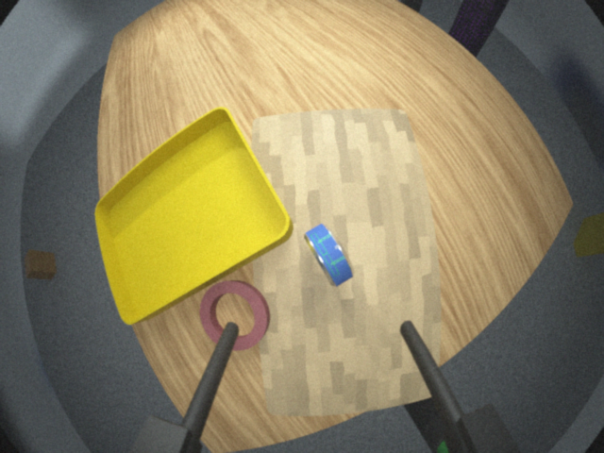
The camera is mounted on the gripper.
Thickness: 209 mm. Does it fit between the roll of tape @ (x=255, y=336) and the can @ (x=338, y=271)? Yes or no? No
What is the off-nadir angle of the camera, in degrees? About 11°
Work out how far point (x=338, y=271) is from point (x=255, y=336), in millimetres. About 166 mm
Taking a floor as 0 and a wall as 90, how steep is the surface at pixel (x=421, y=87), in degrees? About 0°
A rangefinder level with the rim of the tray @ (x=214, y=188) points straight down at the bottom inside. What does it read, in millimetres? About 44 mm
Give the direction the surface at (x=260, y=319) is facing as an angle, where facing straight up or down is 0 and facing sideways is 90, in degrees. About 1°
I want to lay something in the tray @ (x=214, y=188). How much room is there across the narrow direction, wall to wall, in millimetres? About 269 mm
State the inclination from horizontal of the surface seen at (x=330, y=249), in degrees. About 5°
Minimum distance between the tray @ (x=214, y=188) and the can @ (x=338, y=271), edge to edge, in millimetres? About 23 mm
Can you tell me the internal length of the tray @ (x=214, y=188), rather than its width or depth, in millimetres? About 365 mm
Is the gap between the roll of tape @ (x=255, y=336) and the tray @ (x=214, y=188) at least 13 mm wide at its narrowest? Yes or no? No
